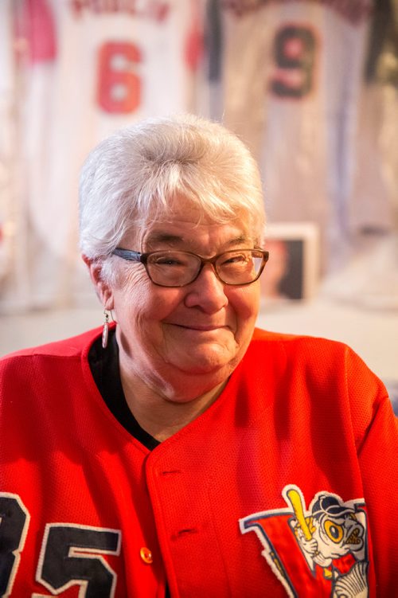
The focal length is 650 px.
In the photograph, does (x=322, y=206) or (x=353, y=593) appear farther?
(x=322, y=206)

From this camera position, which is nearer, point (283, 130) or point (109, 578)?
point (109, 578)

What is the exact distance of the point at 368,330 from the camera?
245cm

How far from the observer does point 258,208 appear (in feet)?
4.50

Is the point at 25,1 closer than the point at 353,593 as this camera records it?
No

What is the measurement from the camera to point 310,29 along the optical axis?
93.1 inches

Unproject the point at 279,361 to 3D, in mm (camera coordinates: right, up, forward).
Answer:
(189, -145, 1523)

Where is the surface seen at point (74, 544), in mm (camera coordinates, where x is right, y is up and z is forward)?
(-250, -491, 1305)

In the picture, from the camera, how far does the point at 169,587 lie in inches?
50.4

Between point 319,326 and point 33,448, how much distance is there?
1352 mm

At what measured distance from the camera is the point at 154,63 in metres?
2.35

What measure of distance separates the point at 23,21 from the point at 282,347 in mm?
1537

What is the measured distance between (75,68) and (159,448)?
4.99ft

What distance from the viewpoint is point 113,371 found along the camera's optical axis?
1.54 meters

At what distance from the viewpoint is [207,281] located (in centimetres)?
129

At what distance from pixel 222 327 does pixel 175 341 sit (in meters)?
0.10

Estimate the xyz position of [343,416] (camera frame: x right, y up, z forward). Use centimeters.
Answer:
(31, -25, 140)

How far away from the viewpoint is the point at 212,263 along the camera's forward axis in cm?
130

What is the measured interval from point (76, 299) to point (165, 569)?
1.29 metres

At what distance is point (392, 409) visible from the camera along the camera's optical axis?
1456 mm

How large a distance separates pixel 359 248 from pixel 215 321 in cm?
126
